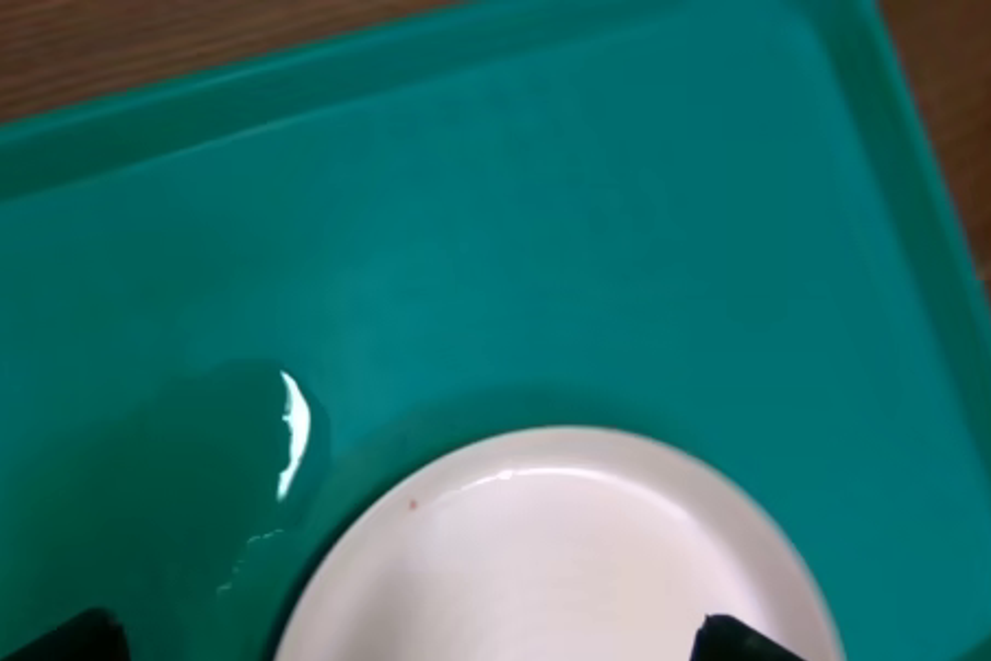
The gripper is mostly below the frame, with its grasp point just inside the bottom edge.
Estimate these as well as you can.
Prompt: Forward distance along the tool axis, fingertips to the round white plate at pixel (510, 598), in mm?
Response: 112 mm.

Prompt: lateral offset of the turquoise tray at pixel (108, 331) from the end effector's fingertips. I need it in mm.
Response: 91 mm left.

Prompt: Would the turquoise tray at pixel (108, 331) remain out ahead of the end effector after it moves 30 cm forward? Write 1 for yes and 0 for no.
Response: 0

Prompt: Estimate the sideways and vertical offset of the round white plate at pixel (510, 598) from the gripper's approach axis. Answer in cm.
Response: 3 cm right / 9 cm down.

